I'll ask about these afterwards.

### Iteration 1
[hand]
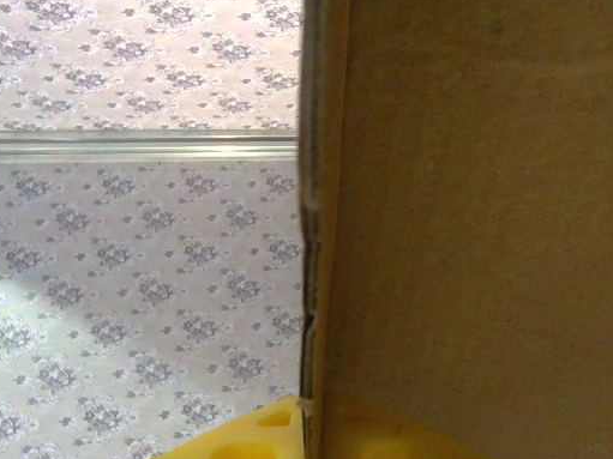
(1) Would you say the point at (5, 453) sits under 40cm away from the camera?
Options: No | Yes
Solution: No

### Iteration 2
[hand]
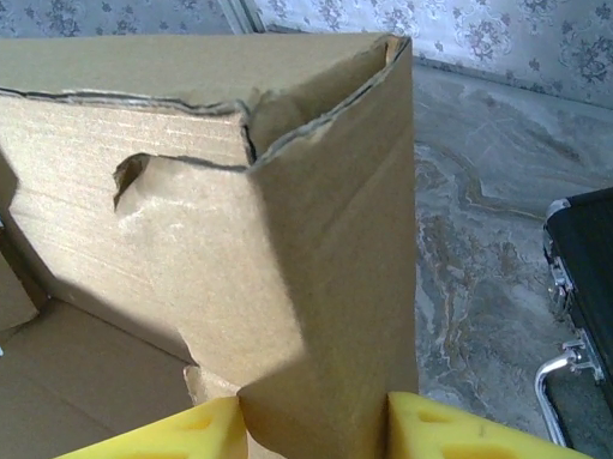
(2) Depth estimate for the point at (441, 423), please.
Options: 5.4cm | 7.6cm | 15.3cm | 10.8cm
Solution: 7.6cm

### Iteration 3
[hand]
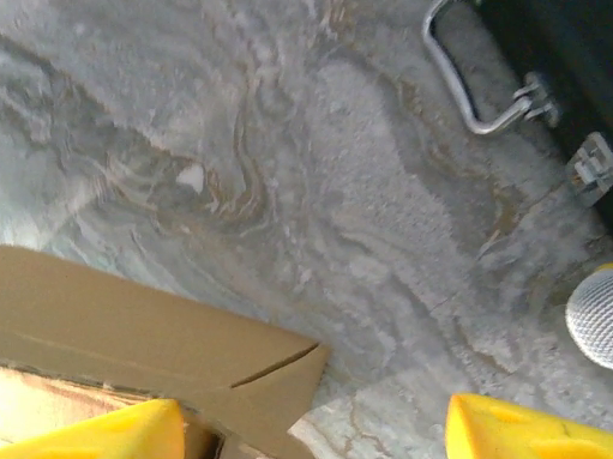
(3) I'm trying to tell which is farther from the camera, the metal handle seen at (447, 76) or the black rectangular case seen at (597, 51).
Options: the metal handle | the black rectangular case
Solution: the metal handle

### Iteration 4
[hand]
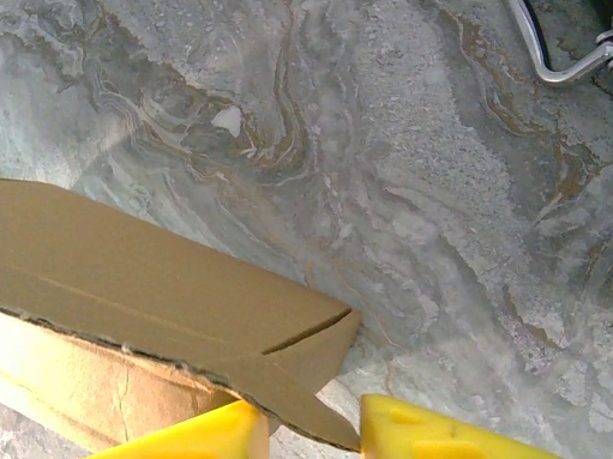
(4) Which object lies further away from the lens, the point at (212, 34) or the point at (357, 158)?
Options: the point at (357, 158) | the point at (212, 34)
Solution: the point at (212, 34)

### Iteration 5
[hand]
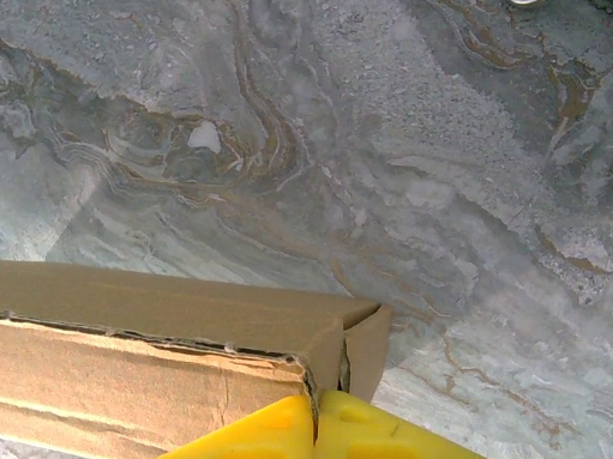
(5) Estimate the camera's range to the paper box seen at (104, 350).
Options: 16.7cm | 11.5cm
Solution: 11.5cm
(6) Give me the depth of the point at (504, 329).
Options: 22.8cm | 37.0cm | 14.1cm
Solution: 22.8cm
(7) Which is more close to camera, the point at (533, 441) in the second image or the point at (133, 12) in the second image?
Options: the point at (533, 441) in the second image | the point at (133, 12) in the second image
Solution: the point at (533, 441) in the second image

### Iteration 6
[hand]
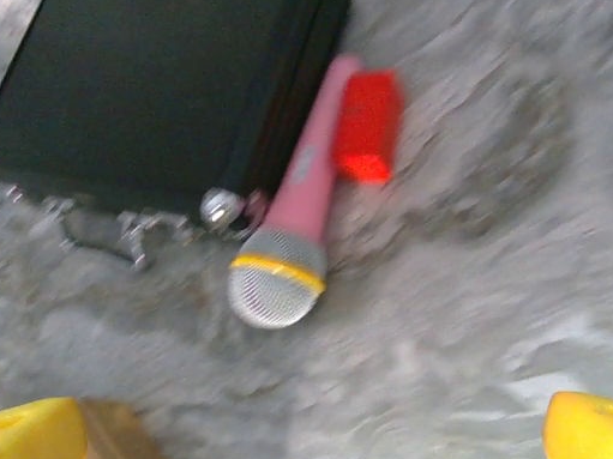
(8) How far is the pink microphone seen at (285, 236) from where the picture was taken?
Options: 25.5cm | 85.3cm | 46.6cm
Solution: 25.5cm
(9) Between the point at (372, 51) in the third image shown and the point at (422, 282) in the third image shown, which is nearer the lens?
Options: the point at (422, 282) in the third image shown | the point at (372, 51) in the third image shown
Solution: the point at (422, 282) in the third image shown
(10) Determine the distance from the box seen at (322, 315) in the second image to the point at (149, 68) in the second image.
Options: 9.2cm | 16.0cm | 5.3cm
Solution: 5.3cm
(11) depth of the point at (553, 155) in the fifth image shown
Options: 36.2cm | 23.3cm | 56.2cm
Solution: 23.3cm
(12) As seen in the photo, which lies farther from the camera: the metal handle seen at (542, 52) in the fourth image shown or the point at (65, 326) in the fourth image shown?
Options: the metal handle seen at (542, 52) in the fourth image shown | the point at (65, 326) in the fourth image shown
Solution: the metal handle seen at (542, 52) in the fourth image shown
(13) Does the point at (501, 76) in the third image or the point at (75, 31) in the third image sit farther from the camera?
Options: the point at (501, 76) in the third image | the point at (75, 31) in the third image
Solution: the point at (75, 31) in the third image
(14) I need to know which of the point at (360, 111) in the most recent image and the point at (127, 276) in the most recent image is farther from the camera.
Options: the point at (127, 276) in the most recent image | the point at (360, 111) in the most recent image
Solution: the point at (127, 276) in the most recent image
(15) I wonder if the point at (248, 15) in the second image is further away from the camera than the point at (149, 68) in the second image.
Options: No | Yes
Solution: Yes
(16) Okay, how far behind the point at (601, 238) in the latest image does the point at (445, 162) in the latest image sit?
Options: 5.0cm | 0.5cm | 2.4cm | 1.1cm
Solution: 5.0cm
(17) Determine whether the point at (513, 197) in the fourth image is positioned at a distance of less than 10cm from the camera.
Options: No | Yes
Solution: No
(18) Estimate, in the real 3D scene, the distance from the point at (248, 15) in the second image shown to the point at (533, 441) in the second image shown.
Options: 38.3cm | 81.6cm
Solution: 81.6cm
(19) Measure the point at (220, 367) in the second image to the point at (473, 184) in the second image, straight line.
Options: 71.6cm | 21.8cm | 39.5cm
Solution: 39.5cm
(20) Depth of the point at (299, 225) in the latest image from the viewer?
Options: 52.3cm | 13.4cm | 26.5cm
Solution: 26.5cm
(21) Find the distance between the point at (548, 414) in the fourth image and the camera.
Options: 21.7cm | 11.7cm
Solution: 21.7cm
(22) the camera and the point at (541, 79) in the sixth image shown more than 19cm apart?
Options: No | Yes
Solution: Yes
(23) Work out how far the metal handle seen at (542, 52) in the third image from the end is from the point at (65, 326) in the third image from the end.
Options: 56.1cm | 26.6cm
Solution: 26.6cm
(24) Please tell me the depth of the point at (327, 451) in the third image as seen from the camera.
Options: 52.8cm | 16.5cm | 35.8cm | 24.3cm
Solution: 24.3cm
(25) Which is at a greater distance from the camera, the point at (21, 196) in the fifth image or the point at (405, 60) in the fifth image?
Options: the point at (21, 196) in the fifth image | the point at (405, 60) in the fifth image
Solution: the point at (21, 196) in the fifth image
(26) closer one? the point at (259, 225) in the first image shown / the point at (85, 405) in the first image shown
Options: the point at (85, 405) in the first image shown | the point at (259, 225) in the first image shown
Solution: the point at (85, 405) in the first image shown
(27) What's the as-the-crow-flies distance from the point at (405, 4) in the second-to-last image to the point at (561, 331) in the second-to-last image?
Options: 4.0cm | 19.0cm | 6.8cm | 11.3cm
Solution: 19.0cm
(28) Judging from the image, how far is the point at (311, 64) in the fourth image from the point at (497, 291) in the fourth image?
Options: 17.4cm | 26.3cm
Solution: 17.4cm
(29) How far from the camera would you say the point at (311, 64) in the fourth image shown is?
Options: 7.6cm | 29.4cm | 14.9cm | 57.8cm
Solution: 29.4cm
